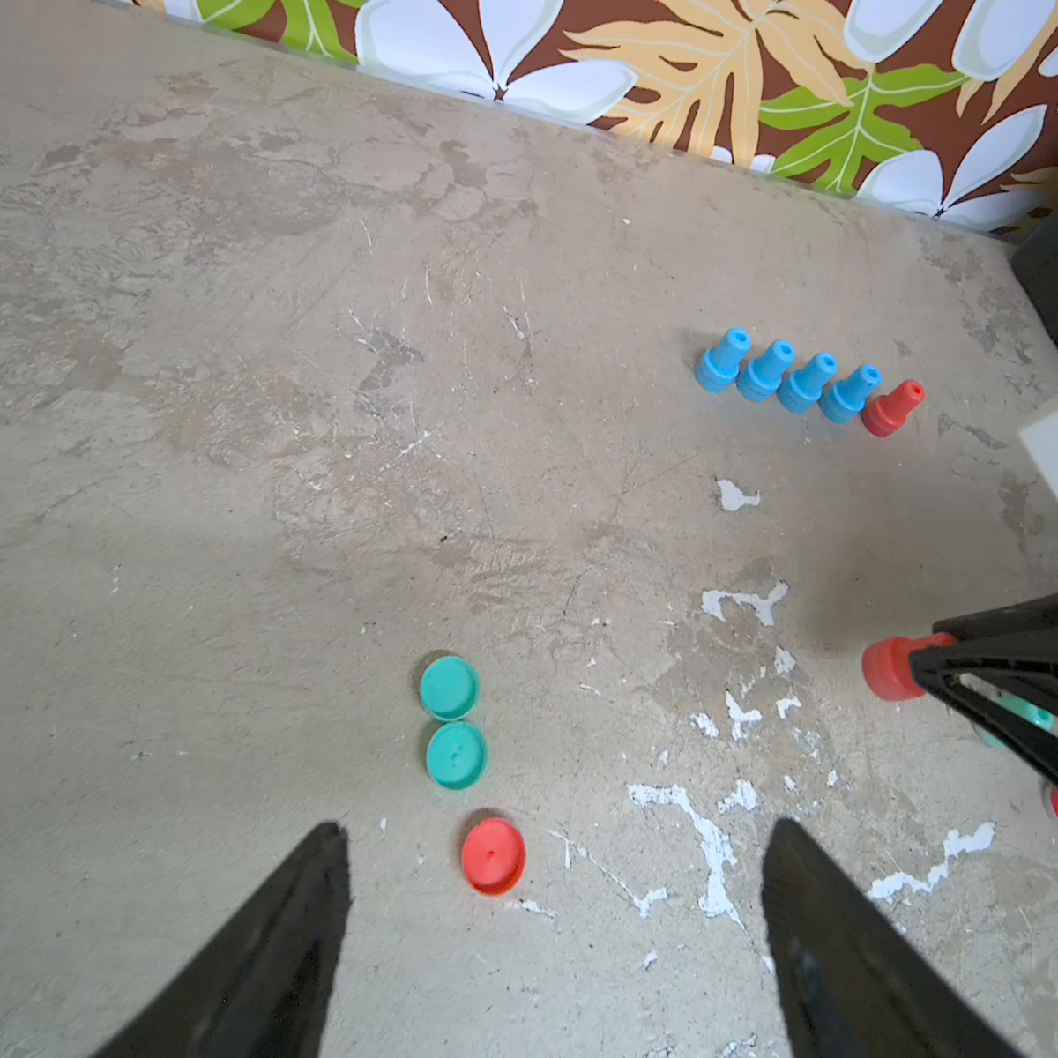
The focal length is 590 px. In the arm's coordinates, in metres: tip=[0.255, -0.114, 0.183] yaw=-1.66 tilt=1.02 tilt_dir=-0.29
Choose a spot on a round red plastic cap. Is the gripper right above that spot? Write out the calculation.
Round red plastic cap: pixel (496, 853)
Spot straight below the gripper: (430, 873)
Gap right in the picture ≈ 0.027 m
Gap up in the picture ≈ 0.006 m
Picture right, in the arm's axes = (cos(yaw), sin(yaw)) = (cos(-1.66), sin(-1.66)) = (-0.089, -0.996)
Picture up, in the arm's axes = (-sin(yaw), cos(yaw)) = (0.996, -0.089)
Move = gap right · picture right + gap up · picture up = 0.027 · (-0.089, -0.996) + 0.006 · (0.996, -0.089) = (0.004, -0.027) m
Target = tip + move = (0.255, -0.114) + (0.004, -0.027) = (0.259, -0.141) m
Distance to move = √(0.004² + (-0.027)²) = 0.027 m
Lined up (within 0.02 m)? 0.027 ≥ 0.02, so no
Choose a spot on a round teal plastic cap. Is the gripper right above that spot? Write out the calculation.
Round teal plastic cap: pixel (456, 755)
Spot straight below the gripper: (430, 873)
Gap right in the picture ≈ 0.006 m
Gap up in the picture ≈ 0.042 m
Picture right, in the arm's axes = (cos(yaw), sin(yaw)) = (cos(-1.66), sin(-1.66)) = (-0.089, -0.996)
Picture up, in the arm's axes = (-sin(yaw), cos(yaw)) = (0.996, -0.089)
Move = gap right · picture right + gap up · picture up = 0.006 · (-0.089, -0.996) + 0.042 · (0.996, -0.089) = (0.041, -0.010) m
Target = tip + move = (0.255, -0.114) + (0.041, -0.010) = (0.296, -0.124) m
Distance to move = √(0.041² + (-0.010)²) = 0.042 m
Lined up (within 0.02 m)? 0.042 ≥ 0.02, so no
